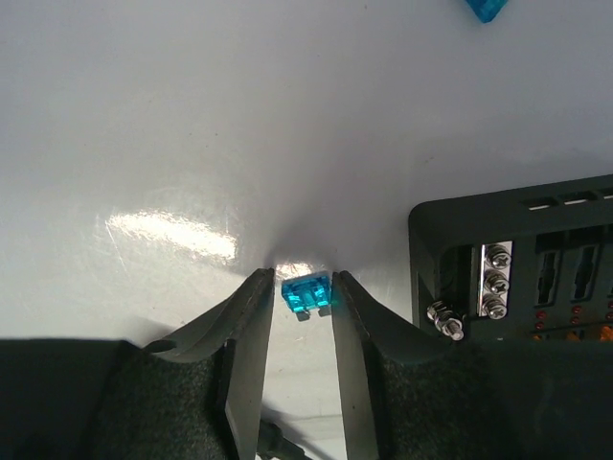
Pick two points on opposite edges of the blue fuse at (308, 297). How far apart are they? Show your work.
Physical size ≈ 1.4 cm
Endpoints: (303, 276), (311, 309)
Size in pixels = sqrt((311 - 303)^2 + (309 - 276)^2) = 34 px
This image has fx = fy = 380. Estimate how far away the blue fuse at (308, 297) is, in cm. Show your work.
Depth = focal length * physical size / size in pixels = 380 * 1.4 / 34 = 15.6 cm
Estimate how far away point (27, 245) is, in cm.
14.4
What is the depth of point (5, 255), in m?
0.145
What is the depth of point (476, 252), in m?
0.120
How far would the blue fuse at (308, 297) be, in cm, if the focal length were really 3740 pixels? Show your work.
Depth = focal length * physical size / size in pixels = 3740 * 1.4 / 34 = 154.0 cm
